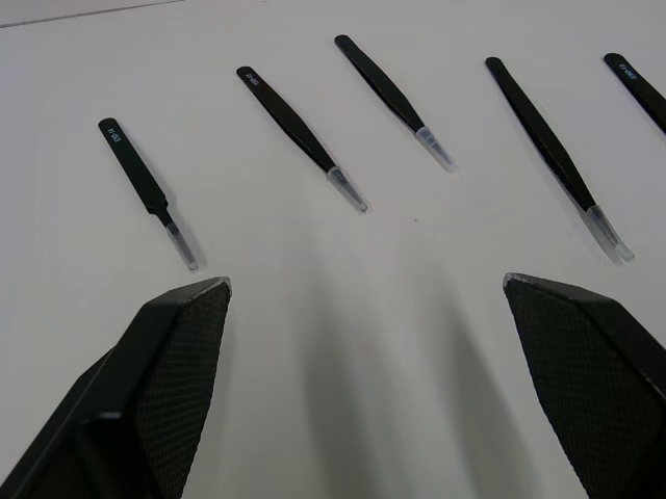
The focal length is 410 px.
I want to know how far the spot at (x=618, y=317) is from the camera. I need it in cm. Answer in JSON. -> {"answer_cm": 6.8}
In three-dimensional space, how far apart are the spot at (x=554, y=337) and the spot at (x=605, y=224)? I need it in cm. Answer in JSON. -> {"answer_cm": 9.9}
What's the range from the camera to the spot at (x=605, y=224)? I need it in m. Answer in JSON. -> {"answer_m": 0.154}
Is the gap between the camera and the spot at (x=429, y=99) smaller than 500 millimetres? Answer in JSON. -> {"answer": true}
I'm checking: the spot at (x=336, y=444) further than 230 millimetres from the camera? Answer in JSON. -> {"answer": false}
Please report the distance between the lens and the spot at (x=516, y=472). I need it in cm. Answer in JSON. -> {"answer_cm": 10.6}
